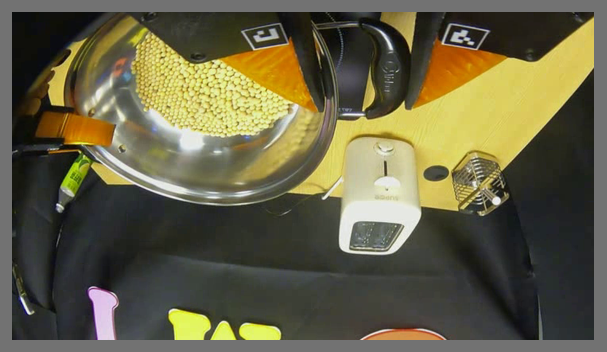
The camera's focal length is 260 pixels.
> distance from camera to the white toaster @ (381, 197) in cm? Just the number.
33.1
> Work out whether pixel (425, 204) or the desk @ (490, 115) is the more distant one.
pixel (425, 204)
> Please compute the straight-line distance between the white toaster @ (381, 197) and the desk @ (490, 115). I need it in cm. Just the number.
22.4
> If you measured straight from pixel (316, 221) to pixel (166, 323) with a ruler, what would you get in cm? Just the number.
57.2
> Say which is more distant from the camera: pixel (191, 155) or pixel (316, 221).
pixel (316, 221)
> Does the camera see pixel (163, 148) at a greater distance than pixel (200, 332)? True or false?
False
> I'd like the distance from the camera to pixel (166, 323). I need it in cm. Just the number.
54.1
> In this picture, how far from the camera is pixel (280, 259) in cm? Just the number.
62.9
